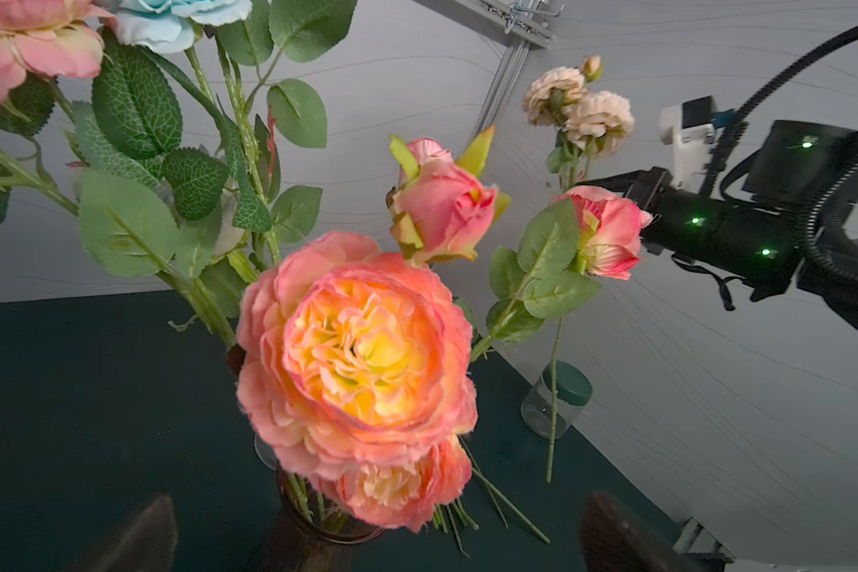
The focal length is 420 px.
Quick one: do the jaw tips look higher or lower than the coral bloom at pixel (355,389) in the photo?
lower

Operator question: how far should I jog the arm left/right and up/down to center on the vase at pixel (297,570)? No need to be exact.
6 cm left, 25 cm down

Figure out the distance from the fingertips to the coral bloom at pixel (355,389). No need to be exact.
4 cm

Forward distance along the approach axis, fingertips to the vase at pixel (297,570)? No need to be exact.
14 cm

